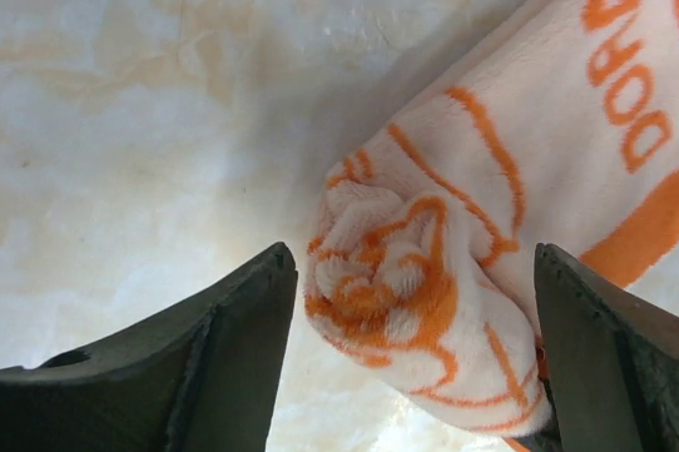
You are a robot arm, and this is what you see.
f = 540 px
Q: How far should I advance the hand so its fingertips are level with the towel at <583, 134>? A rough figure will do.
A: 8 centimetres along the approach axis.
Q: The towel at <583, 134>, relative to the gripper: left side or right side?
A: Pretty sure it's right.
